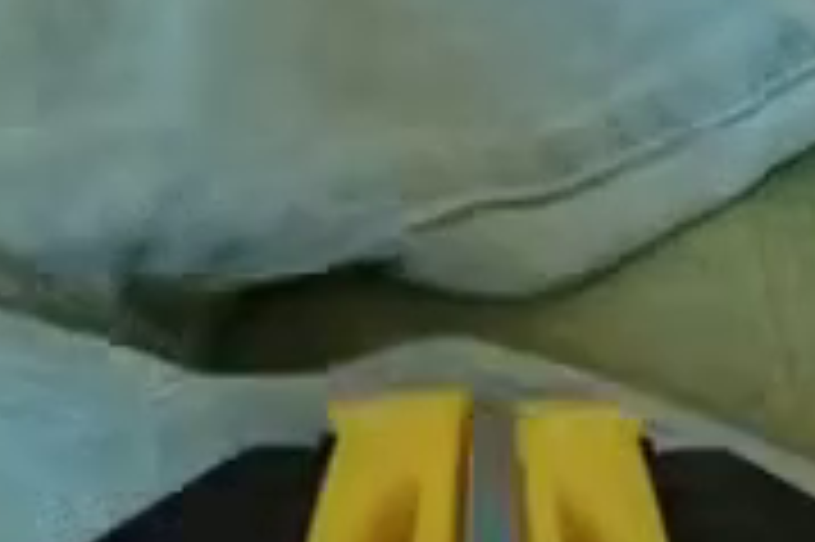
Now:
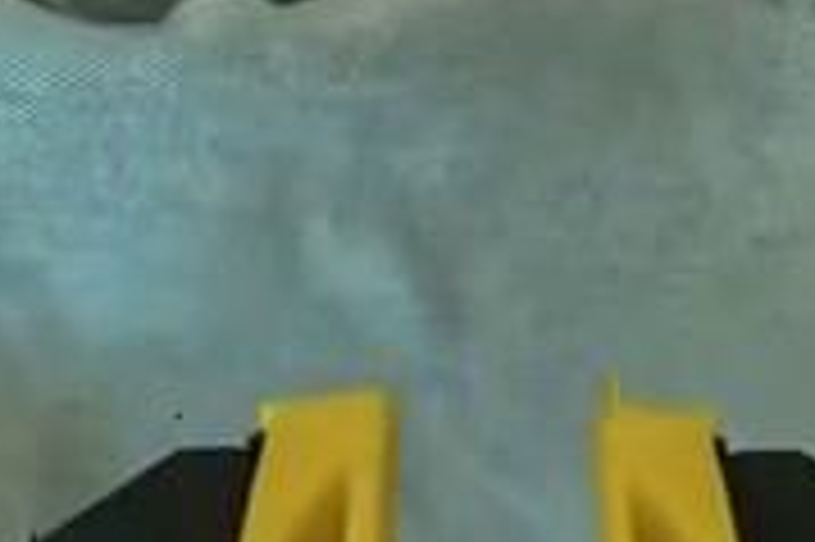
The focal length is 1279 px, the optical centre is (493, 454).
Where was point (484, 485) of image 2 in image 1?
out of view
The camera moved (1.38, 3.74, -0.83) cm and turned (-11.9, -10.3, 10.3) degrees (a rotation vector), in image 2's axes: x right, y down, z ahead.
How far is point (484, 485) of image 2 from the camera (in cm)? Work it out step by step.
In image 1: out of view, so can't triangulate
Depth by eye: about 19.7 cm
